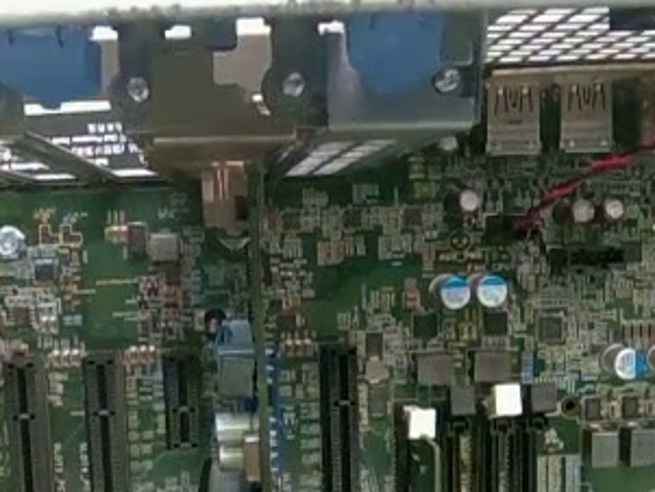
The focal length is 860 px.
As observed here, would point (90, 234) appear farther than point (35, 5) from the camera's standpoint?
Yes

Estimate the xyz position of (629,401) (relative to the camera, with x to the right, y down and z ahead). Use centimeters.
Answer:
(8.1, 4.2, 23.6)

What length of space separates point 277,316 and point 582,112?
0.090 metres

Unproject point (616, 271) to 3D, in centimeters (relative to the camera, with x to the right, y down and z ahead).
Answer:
(7.6, 0.7, 23.6)

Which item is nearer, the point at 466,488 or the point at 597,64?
the point at 597,64

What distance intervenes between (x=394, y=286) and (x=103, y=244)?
3.03 inches

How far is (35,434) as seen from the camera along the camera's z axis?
216 millimetres

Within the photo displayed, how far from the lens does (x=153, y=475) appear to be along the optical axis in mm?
221

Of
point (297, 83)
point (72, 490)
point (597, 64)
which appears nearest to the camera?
point (297, 83)

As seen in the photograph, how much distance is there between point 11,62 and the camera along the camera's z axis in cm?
10.0

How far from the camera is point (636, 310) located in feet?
0.775

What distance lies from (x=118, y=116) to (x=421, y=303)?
0.428 feet

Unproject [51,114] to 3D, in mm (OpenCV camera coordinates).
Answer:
(-37, -18, 114)

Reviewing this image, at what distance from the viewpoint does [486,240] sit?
23.1 cm

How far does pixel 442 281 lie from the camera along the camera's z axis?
225 millimetres

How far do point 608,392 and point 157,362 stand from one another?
12.1cm

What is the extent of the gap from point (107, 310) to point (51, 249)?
22mm

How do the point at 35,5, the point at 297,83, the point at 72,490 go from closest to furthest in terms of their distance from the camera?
the point at 35,5 < the point at 297,83 < the point at 72,490

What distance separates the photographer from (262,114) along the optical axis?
11.6 centimetres

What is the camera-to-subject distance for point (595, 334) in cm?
23.5

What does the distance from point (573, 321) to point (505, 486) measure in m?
0.048

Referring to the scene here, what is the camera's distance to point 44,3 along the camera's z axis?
2.84 inches
